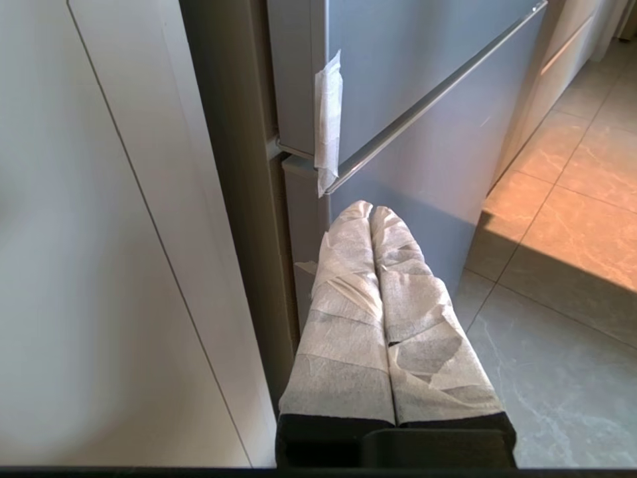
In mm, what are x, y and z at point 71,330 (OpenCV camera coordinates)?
(-162, 60, 284)

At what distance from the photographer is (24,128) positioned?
0.208 meters

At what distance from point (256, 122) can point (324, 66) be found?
6.9 centimetres

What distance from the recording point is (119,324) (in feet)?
1.035

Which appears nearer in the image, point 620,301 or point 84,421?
point 84,421

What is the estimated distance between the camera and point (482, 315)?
4.001 feet

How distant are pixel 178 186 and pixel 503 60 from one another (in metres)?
0.553

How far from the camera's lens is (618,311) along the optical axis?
1213 mm

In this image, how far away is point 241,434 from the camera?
0.588 metres

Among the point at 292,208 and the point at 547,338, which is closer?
the point at 292,208

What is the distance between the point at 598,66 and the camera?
2325 millimetres

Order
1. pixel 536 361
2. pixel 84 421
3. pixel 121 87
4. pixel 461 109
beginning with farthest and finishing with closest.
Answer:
pixel 536 361 → pixel 461 109 → pixel 84 421 → pixel 121 87

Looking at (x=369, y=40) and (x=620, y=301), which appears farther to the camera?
(x=620, y=301)

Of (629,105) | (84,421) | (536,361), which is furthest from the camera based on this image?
(629,105)

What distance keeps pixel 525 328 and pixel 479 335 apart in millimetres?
139

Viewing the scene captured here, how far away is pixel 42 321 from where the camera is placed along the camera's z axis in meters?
0.264

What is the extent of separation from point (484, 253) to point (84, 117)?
4.372 ft

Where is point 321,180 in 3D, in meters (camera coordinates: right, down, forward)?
(0.002, -0.046, 0.331)

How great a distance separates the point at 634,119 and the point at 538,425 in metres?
1.669

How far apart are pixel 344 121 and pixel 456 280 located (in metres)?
0.912

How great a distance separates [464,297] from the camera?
126.4 cm

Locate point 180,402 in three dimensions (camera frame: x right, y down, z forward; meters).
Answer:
(-0.138, 0.163, 0.430)

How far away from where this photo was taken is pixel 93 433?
348 mm
